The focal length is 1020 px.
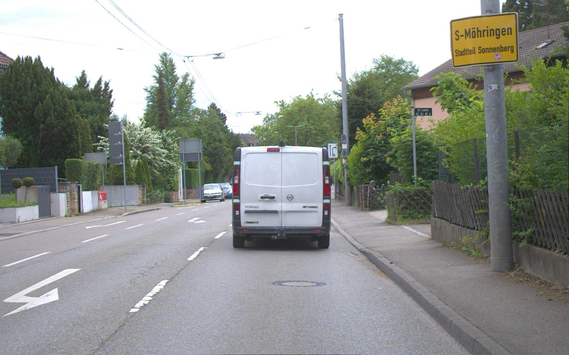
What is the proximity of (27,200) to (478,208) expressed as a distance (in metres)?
25.3

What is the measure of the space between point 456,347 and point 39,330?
382 cm

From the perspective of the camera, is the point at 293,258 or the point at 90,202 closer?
the point at 293,258

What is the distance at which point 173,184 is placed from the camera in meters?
69.9

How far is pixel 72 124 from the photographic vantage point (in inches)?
1886

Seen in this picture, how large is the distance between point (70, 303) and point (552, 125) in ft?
25.4

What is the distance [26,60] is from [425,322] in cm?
4146

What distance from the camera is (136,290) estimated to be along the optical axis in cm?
1228

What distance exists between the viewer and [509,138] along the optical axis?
1526 cm

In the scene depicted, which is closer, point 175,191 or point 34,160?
point 34,160

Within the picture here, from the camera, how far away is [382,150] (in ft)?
132

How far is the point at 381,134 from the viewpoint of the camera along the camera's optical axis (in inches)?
1608

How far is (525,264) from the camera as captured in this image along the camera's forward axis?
40.9 feet

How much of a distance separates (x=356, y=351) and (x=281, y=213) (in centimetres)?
987

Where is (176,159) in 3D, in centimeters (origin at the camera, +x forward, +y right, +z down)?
(6926, -726, -99)

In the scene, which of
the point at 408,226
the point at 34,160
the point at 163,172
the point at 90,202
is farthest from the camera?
the point at 163,172

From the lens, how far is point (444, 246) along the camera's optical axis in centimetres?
1741

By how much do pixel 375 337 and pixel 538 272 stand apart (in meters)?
3.51

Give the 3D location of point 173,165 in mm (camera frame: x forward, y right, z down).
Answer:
(73426, -7870, -627)

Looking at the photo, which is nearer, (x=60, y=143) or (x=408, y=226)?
(x=408, y=226)

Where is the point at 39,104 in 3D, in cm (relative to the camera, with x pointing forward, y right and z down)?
(4748, -1136, -325)

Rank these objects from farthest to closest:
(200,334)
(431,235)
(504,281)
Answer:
(431,235) > (504,281) > (200,334)

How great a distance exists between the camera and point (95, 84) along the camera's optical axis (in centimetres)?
7619
